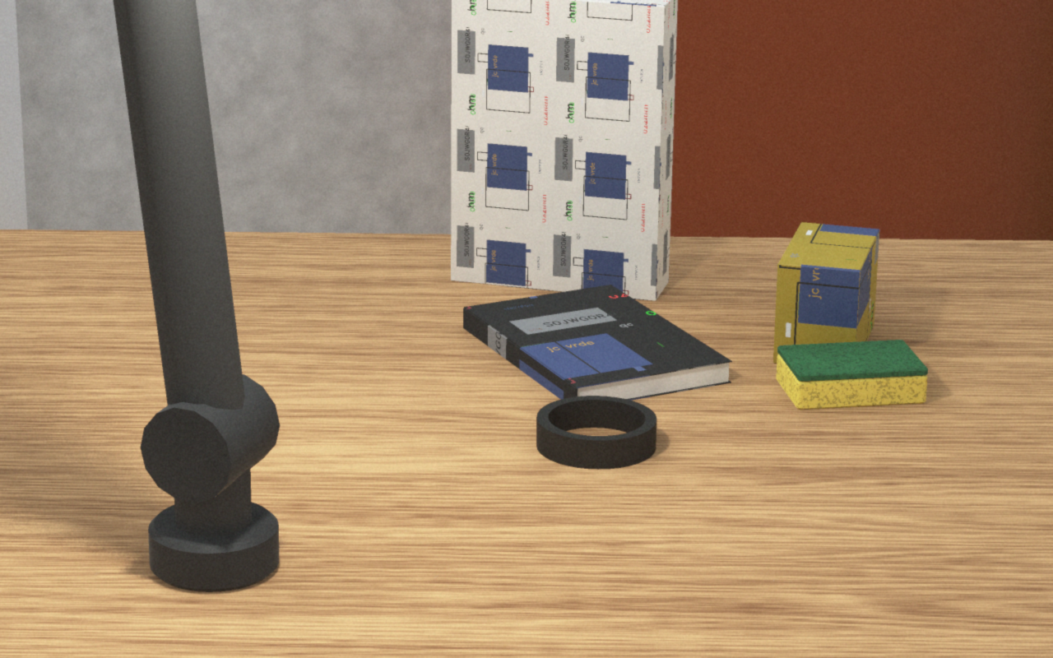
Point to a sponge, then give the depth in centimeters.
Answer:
[851,374], 218.3 centimeters

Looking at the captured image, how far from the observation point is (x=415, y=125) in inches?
195.89

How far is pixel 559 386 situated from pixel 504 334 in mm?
109

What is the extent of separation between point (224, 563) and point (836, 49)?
265.8cm

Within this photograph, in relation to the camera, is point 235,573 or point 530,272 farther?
point 530,272

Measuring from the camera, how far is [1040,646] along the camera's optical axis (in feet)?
5.88

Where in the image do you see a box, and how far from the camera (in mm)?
(827,285), 2253 mm

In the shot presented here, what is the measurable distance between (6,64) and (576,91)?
7.601 feet

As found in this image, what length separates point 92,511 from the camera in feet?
6.50

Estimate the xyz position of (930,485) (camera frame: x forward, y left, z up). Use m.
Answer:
(2.045, -0.306, -0.119)

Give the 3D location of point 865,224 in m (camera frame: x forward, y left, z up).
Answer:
(4.435, -0.557, 0.171)

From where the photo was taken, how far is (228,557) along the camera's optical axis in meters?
1.84

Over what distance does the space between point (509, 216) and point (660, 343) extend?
0.24 m

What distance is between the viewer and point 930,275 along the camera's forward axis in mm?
2513

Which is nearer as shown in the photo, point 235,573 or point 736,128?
point 235,573

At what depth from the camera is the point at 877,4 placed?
4.31 meters

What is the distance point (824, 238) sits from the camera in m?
2.32

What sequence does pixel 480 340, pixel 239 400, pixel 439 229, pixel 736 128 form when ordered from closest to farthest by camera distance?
pixel 239 400 < pixel 480 340 < pixel 736 128 < pixel 439 229

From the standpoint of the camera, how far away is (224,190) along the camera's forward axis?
494.4 cm
